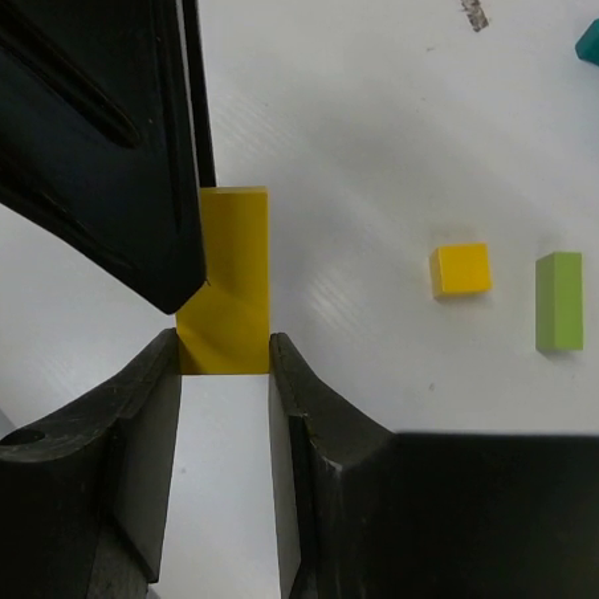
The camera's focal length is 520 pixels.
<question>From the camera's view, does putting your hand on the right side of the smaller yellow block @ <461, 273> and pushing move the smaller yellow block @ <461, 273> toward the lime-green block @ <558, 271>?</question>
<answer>no</answer>
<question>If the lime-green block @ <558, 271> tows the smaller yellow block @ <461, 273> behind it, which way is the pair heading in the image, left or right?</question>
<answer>right</answer>
